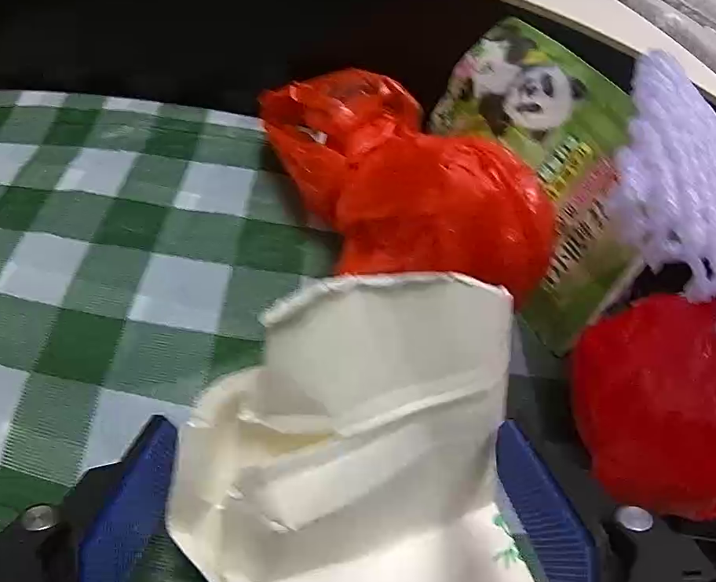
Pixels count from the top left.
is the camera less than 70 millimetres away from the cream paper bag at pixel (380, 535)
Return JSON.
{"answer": false}
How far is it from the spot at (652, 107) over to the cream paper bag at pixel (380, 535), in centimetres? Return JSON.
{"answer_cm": 13.8}
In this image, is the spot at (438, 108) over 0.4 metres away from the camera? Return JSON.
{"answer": false}
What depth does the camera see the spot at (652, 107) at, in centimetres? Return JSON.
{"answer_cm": 11.0}
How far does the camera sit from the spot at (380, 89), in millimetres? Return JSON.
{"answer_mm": 180}
